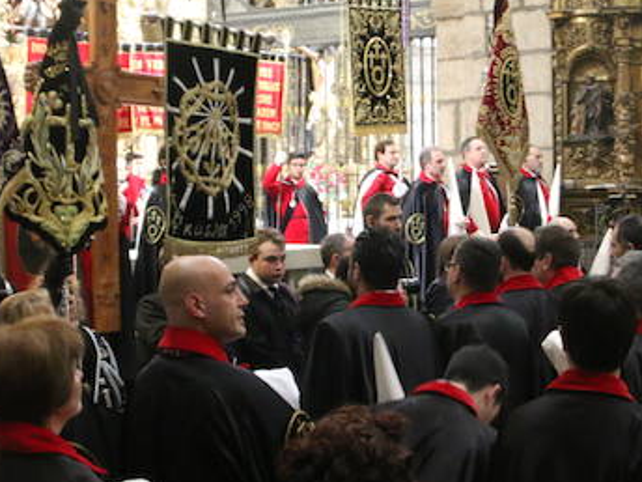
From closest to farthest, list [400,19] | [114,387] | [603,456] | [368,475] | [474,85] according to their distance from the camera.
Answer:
[368,475] → [603,456] → [114,387] → [400,19] → [474,85]

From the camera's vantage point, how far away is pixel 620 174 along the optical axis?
47.2 ft

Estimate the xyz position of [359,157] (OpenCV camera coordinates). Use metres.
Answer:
(0.44, -0.96, 17.17)

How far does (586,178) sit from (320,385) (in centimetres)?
952

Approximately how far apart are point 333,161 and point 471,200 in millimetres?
5181

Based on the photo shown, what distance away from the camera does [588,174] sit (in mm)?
14495

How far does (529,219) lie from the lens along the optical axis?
499 inches

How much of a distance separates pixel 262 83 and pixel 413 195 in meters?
3.71

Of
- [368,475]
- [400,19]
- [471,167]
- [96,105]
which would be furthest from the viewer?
[471,167]

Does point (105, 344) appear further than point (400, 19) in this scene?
No

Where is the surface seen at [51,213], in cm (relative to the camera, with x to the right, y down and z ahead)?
(-107, -11, 587)

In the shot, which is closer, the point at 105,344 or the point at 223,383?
the point at 223,383

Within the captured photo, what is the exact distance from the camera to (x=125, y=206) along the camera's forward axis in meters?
9.38

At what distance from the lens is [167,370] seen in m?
4.14

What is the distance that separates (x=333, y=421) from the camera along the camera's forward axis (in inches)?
98.8

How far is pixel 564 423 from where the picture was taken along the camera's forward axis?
11.8ft

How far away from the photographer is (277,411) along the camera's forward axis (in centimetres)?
418

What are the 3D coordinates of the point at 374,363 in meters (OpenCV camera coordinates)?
(0.19, 0.44, 5.36)

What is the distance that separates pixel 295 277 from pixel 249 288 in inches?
150

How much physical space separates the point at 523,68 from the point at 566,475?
1164 cm

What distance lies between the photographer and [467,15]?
1523cm

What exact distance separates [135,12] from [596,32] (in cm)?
521

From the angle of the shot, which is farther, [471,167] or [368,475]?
[471,167]
